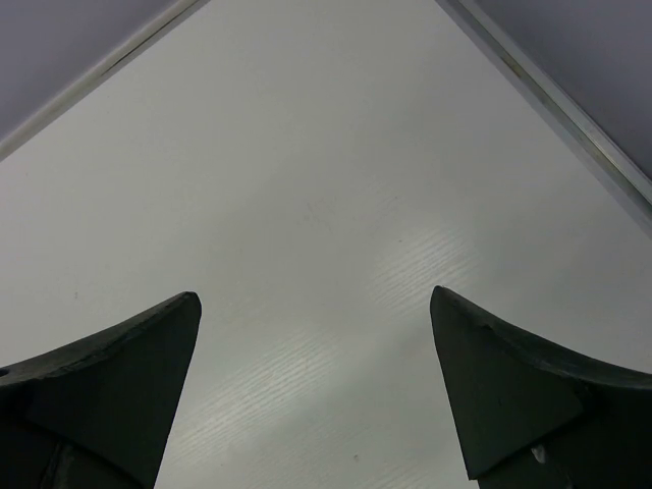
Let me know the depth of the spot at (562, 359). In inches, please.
3.2 in.
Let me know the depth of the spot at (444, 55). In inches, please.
14.3 in.
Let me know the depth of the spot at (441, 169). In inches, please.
13.6 in.
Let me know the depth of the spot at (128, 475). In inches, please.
3.8 in.
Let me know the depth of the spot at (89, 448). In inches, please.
3.2 in.
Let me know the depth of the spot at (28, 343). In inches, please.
15.8 in.
